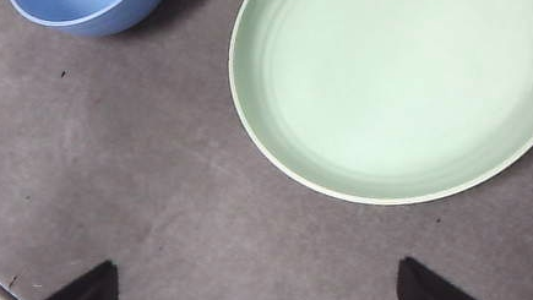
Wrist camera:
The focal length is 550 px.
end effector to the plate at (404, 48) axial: 24.2 centimeters
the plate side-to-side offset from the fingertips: 9.2 centimeters to the right
